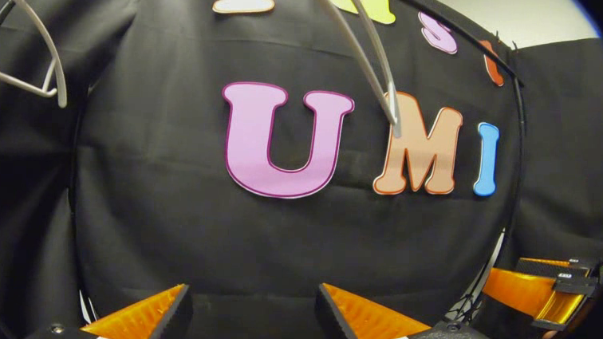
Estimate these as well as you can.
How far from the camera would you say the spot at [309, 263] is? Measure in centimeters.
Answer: 55.1 centimeters.
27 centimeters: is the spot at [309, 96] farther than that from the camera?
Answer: Yes.
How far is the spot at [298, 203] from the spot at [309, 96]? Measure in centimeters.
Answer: 26.7 centimeters.
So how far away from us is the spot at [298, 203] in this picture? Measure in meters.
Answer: 0.547 meters.
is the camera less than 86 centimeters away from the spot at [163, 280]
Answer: Yes.
